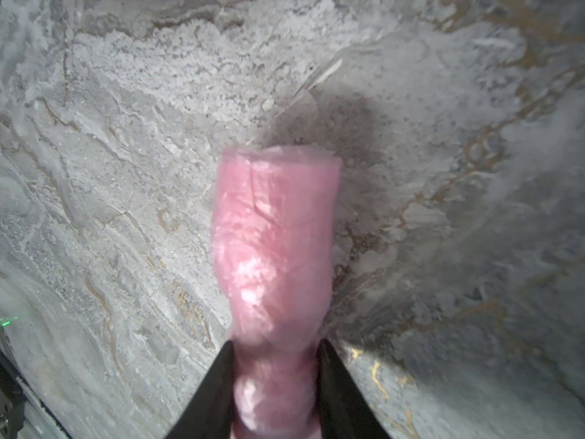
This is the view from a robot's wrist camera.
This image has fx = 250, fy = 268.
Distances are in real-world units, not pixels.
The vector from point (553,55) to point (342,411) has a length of 10.5 centimetres.
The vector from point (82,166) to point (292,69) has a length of 14.0 centimetres.
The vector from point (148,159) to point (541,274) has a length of 16.4 centimetres.
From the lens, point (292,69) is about 9.2 centimetres away.
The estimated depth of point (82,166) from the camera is 14.3 centimetres.
